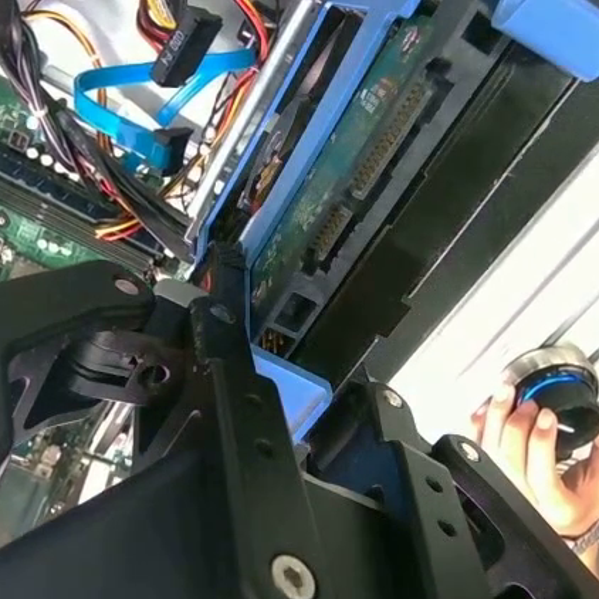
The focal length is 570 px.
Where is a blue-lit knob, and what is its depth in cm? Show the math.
Location: (557, 393)
Edge pixels: (530, 351), (592, 441)
Apparent span = √((592 − 530)² + (441 − 351)²) = 109 px
Physical span ≈ 7.7 cm
Depth = focal length × physical span / apparent span = 570 × 7.7 / 109 = 40.3 cm
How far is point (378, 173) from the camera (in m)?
0.11
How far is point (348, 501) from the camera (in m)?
0.09
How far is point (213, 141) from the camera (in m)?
0.26
